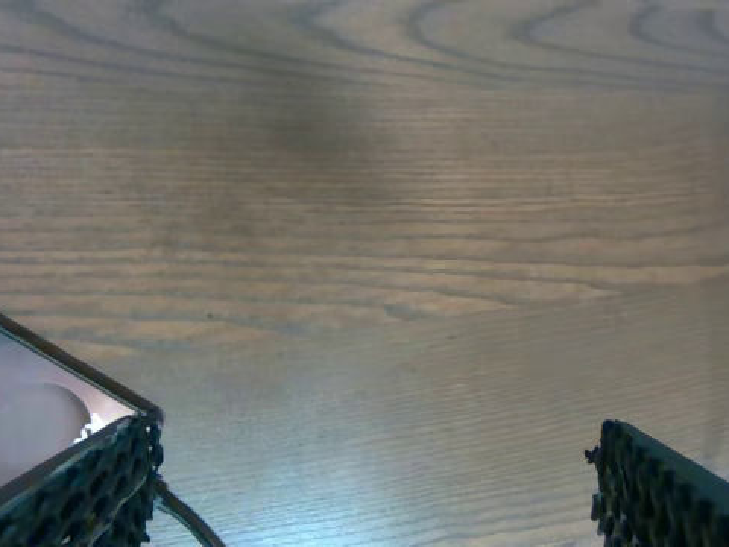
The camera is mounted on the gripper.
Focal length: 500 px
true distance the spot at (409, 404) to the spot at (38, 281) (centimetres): 25.7
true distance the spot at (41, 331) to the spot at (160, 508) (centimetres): 13.1
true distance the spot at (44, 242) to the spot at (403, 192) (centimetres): 24.8
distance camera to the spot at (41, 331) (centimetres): 31.3
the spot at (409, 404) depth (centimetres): 35.8
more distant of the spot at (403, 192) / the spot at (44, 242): spot at (403, 192)
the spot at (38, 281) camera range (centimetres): 31.8
